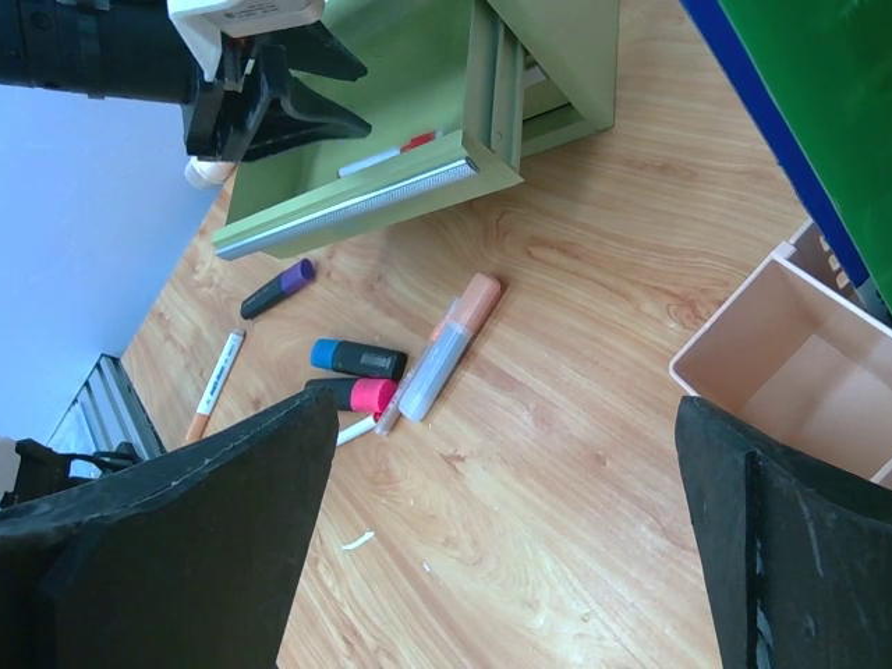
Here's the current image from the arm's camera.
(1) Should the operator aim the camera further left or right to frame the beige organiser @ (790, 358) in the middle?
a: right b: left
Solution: a
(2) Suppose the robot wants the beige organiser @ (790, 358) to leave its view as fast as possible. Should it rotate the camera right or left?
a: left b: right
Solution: a
